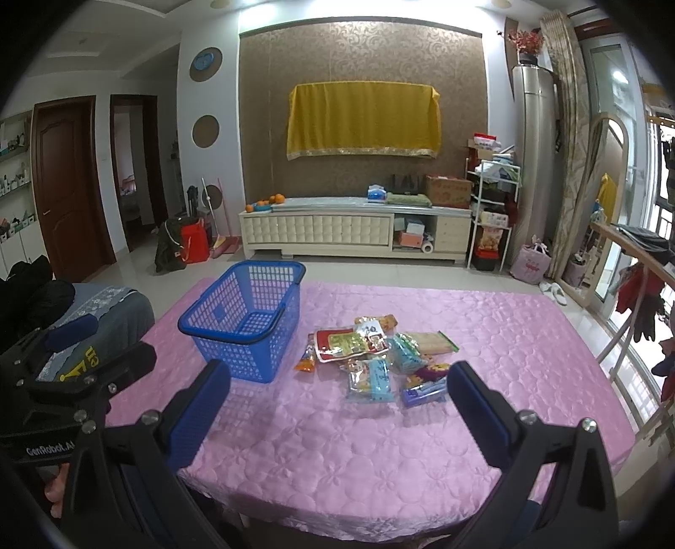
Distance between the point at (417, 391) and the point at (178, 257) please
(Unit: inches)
78 in
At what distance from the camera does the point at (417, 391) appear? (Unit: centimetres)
35 cm
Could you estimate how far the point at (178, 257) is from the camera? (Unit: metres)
1.74 m
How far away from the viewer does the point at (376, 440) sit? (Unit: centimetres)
31 cm
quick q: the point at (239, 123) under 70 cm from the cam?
No
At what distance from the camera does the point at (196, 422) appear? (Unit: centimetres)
7 cm
